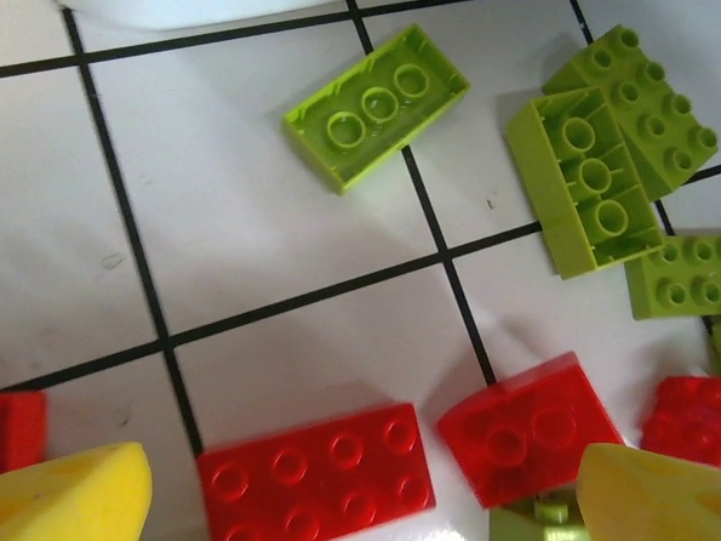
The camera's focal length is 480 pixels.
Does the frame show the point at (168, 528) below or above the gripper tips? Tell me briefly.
In the frame, the point at (168, 528) is below the gripper tips.
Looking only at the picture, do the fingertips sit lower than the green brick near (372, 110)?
Yes.
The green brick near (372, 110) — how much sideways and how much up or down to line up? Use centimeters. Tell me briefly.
0.4 centimeters to the right and 5.5 centimeters up, roughly.
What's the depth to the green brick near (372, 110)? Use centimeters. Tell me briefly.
Roughly 16.7 centimeters from the viewpoint.
